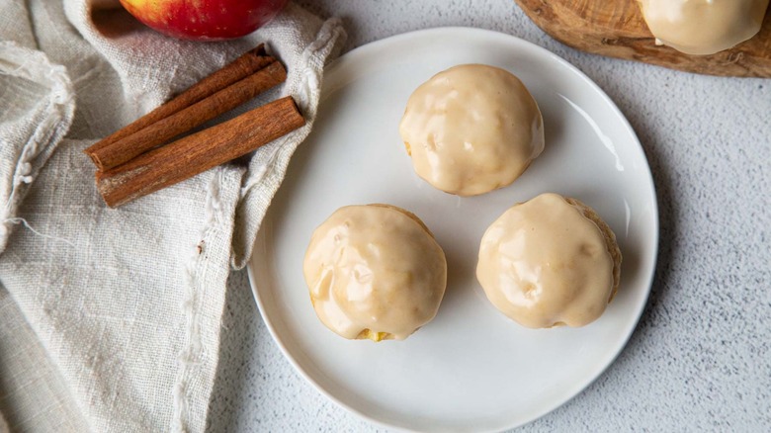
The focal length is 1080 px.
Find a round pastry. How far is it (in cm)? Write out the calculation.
Pixel: (471, 129)
Edges: (401, 137), (543, 121)
Apparent span = √((543 − 401)² + (137 − 121)²) = 143 px
Actual span ≈ 5.7 cm
Distance from the camera = focal length × actual span / apparent span = 1080 × 5.7 / 143 = 43.0 cm
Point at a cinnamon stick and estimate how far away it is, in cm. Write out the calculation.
Pixel: (199, 152)
Edges: (100, 192), (298, 111)
Apparent span = √((298 − 100)² + (192 − 111)²) = 214 px
Actual span ≈ 8.8 cm
Distance from the camera = focal length × actual span / apparent span = 1080 × 8.8 / 214 = 44.4 cm
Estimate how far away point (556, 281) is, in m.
0.421
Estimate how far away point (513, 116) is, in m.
0.431
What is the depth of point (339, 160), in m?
0.463
